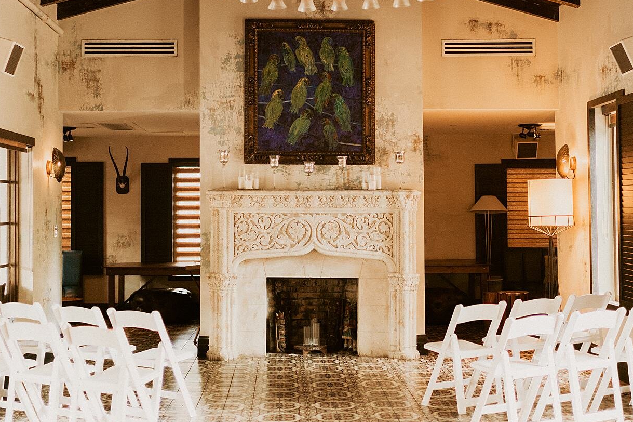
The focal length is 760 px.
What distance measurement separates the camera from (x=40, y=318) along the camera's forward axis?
17.2 ft

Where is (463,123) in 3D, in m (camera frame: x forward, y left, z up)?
(10.43, -2.03, 1.21)

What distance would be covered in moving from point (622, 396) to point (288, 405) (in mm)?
2798

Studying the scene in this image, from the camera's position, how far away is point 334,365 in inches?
304

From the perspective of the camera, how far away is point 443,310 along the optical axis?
33.7 ft

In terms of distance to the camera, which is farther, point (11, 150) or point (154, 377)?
point (11, 150)

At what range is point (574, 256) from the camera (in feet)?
27.3

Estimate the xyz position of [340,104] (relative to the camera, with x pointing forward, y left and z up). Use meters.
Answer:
(8.21, -0.27, 1.16)

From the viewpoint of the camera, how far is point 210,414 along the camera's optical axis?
5.86 meters

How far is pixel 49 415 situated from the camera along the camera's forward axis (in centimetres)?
492

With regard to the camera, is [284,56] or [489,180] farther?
[489,180]

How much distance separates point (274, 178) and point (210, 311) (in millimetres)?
1589

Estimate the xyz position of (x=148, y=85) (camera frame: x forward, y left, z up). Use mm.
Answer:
(8666, 1943, 1449)

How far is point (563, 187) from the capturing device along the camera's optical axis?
26.5 feet

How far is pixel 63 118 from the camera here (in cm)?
922

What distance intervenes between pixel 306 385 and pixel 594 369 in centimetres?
248

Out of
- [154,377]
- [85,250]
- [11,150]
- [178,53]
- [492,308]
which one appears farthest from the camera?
[85,250]

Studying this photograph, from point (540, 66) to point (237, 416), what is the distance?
5440 mm

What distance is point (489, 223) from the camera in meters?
12.1

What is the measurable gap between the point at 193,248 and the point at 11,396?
268 inches

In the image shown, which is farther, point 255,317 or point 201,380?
point 255,317

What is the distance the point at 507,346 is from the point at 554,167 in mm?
7193

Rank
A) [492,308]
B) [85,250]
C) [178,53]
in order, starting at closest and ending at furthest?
[492,308] < [178,53] < [85,250]
